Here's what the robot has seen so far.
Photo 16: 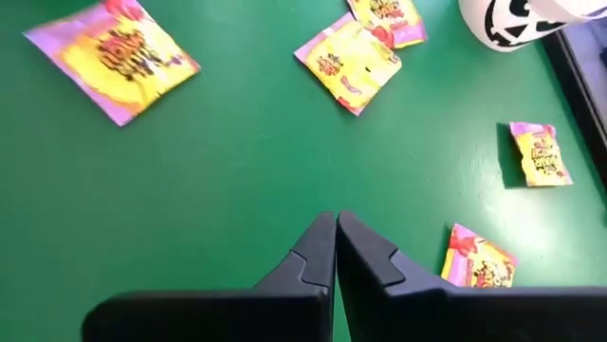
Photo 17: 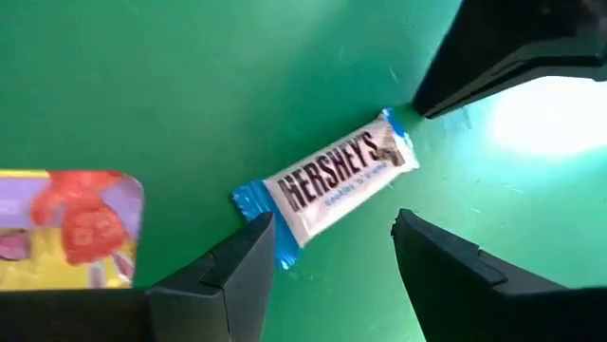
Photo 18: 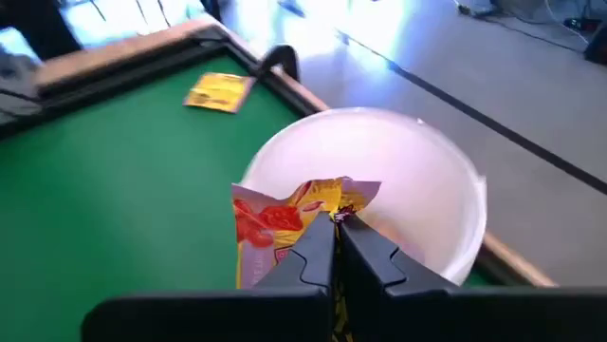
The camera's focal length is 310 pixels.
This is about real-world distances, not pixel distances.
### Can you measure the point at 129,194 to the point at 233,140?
The segment joining the point at 129,194 and the point at 233,140 has a length of 135 millimeters.

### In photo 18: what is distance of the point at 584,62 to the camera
The camera is separated from the point at 584,62 by 2033 millimeters.

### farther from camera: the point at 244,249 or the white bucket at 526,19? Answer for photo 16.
Checking the point at 244,249 against the white bucket at 526,19, the farther from the camera turns out to be the white bucket at 526,19.

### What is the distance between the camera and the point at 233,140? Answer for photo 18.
The point at 233,140 is at a depth of 396 millimeters.

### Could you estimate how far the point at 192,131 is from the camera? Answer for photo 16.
Looking through the camera, the point at 192,131 is about 232 millimeters away.

